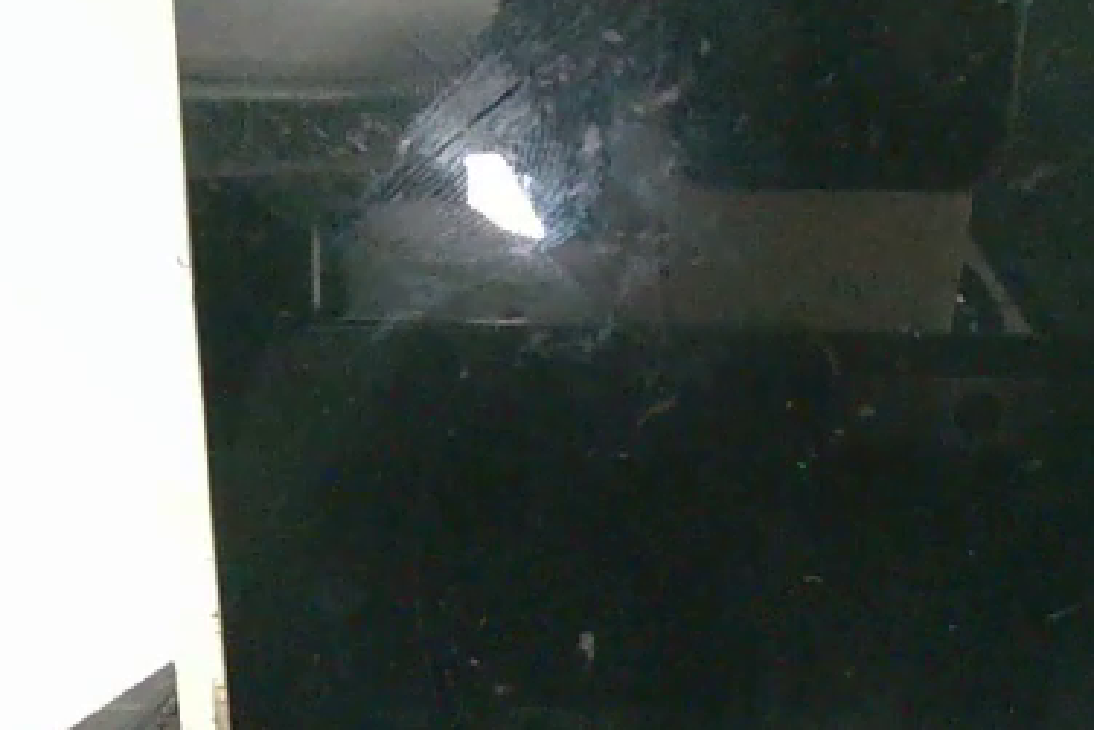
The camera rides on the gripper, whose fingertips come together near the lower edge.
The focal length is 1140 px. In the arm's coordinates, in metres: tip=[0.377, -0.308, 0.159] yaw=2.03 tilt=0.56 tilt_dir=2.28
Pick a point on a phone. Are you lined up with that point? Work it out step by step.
Phone: at (720, 484)
Going straight down, the gripper lands at: (705, 703)
Offset right in the image ~ -0.005 m
Offset up in the image ~ 0.027 m
Image right, in the arm's axes = (cos(yaw), sin(yaw)) = (cos(2.03), sin(2.03)) = (-0.443, 0.896)
Image up, in the arm's axes = (-sin(yaw), cos(yaw)) = (-0.896, -0.443)
Move = offset right * image right + offset up * image up = -0.005 * (-0.443, 0.896) + 0.027 * (-0.896, -0.443) = (-0.022, -0.016) m
New position = tip + move = (0.377, -0.308) + (-0.022, -0.016) = (0.355, -0.324) m
Distance to move = sqrt((-0.022)**2 + (-0.016)**2) = 0.027 m
Lined up (within 0.02 m)? 0.027 >= 0.02, so no
